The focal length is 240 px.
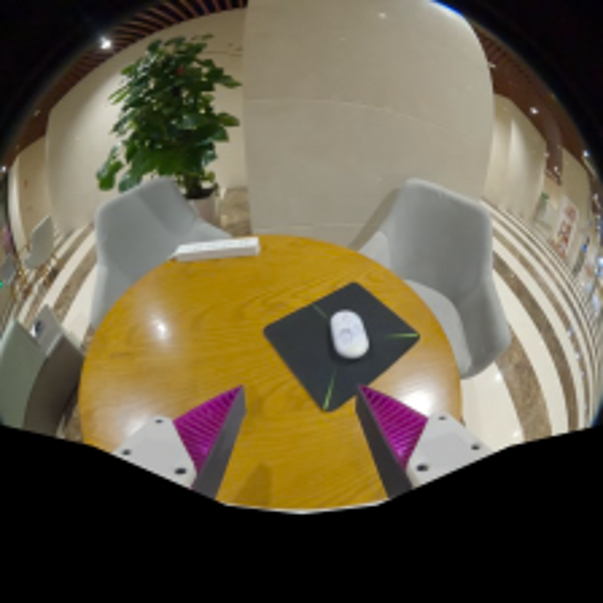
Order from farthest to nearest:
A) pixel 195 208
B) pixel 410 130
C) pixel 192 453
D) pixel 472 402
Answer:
1. pixel 195 208
2. pixel 472 402
3. pixel 410 130
4. pixel 192 453

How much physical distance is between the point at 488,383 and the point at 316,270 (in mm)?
1546

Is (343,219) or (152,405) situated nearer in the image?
(152,405)

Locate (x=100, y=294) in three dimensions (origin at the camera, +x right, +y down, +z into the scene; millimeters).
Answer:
(-804, -24, 676)

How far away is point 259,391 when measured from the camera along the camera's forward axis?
1.155 ft

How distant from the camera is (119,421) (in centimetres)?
27.7

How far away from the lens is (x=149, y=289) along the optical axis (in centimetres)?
51.5

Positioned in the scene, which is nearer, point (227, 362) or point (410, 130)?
point (227, 362)

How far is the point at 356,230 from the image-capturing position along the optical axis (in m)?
1.170

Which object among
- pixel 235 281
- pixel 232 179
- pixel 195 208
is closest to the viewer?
pixel 235 281

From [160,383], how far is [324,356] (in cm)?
30.1

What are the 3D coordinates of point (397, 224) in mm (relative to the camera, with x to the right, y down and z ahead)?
(434, -347, 978)

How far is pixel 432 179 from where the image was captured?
99.4 cm

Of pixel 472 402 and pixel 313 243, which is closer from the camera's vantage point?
pixel 313 243

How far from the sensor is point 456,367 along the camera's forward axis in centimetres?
37.5

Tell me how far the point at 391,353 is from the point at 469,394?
1.272m

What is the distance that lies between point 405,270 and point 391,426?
108.4cm

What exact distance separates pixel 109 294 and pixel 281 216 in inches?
33.65

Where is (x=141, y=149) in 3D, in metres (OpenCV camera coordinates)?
(-0.931, -0.877, 0.885)

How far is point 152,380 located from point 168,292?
9.34 inches

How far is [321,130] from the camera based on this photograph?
0.781 m

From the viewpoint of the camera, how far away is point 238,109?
7.412 feet

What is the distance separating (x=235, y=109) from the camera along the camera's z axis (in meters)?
2.246
